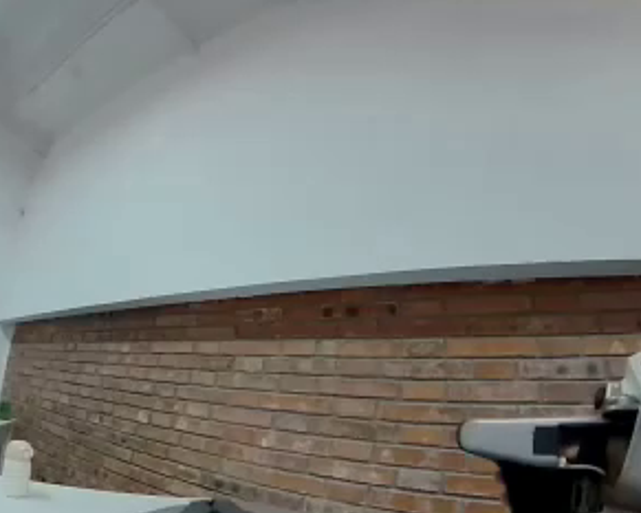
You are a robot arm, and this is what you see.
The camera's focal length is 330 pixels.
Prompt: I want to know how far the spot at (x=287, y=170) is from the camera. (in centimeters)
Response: 118.3 cm.

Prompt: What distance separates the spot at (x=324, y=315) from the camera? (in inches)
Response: 41.4 in.

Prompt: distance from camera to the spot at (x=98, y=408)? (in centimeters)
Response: 115.4 cm.

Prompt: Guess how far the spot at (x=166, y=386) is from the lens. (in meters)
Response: 1.102 m.

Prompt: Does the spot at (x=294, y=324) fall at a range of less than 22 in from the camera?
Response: No.

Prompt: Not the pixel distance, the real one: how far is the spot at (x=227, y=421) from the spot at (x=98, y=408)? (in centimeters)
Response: 72.7 cm.

